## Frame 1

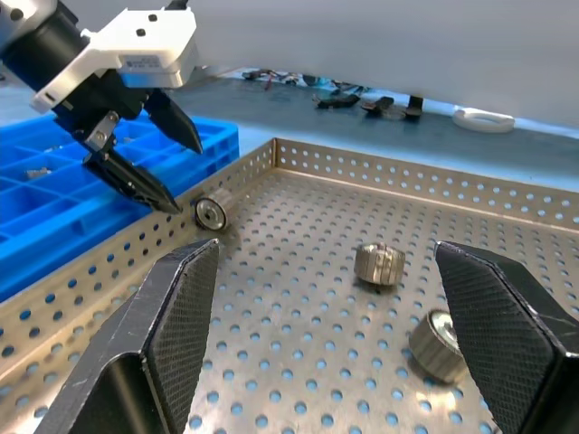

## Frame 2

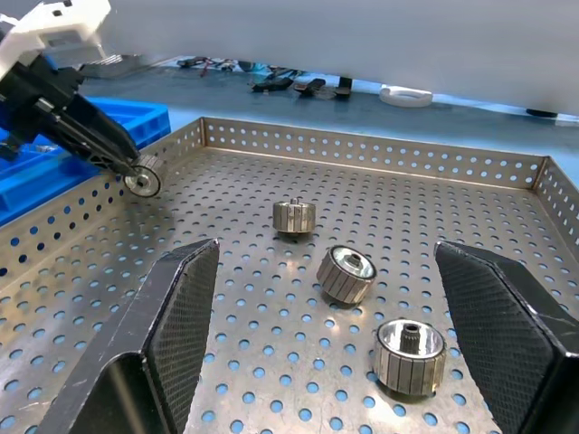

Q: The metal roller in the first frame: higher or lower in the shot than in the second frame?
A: higher
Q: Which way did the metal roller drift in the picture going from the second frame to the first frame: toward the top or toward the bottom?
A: toward the top
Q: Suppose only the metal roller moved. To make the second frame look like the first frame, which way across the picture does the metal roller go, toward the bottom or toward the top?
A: toward the top
